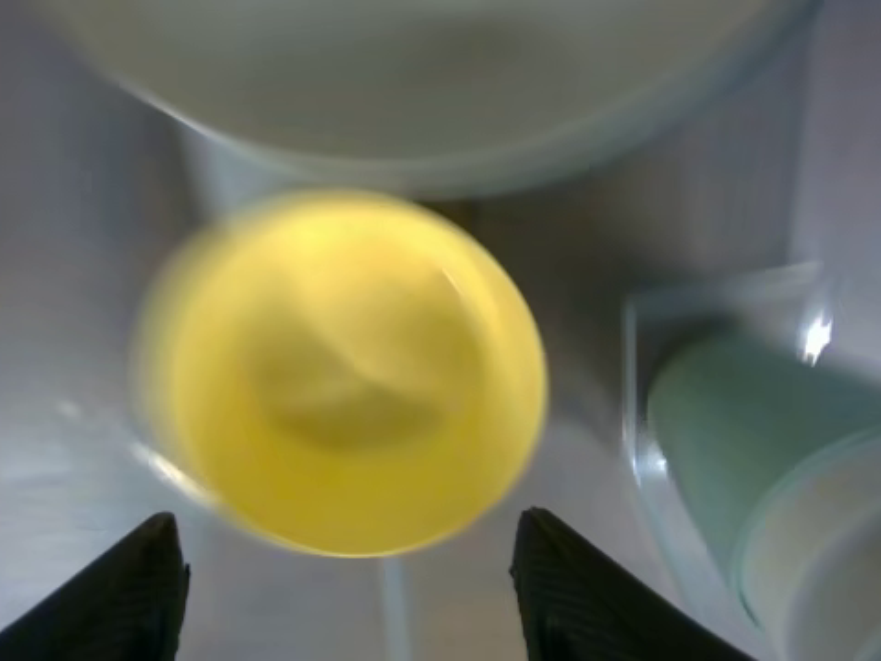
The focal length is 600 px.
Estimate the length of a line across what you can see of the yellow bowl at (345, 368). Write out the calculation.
Physical size ≈ 12.4 cm
Edges: (340, 191), (340, 555)
Size in pixels = 555 - 191 = 364 px
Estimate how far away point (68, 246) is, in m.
0.223
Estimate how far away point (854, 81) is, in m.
0.187
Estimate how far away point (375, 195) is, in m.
0.209
